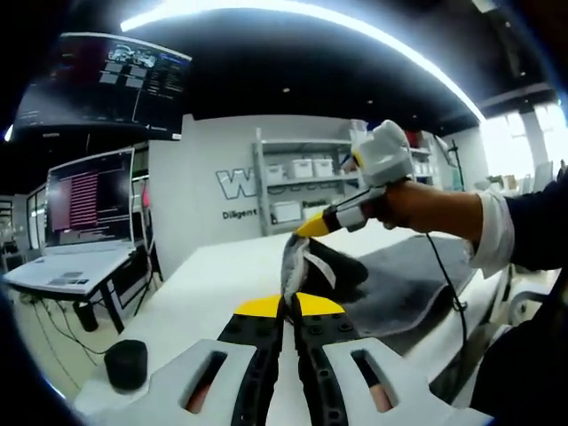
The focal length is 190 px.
Range to the dark grey towel at <404, 280>? A rough figure will do. Don't use digits.
Answer: thirty-one centimetres
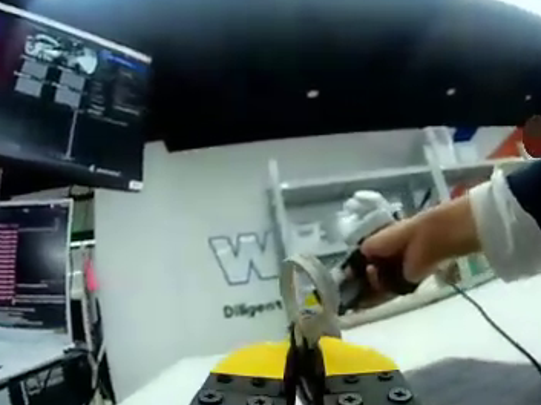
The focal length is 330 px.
Range to the dark grey towel at <503, 385>? A rough figure will do. Don't use digits.
Answer: twenty-four centimetres
